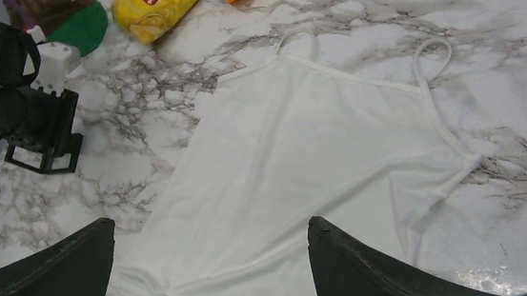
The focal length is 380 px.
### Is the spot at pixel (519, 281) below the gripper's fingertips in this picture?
yes

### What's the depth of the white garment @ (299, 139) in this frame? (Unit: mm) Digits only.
445

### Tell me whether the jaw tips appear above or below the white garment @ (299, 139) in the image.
below

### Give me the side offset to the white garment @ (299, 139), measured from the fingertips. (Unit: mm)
97 to the right

